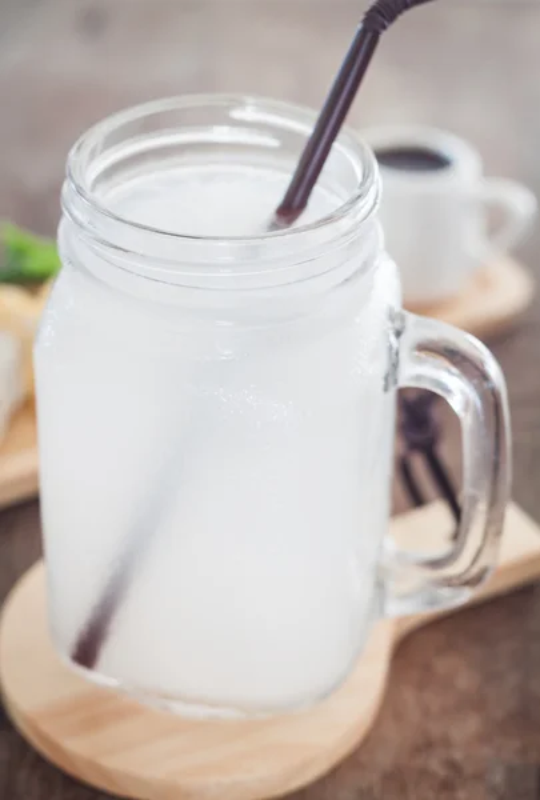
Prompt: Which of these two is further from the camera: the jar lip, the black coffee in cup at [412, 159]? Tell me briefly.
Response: Farther: the black coffee in cup

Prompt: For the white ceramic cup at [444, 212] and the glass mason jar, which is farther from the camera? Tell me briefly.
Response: The white ceramic cup lies farther out.

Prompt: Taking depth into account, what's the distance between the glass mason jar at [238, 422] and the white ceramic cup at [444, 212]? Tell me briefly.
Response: Best guess: 219mm.

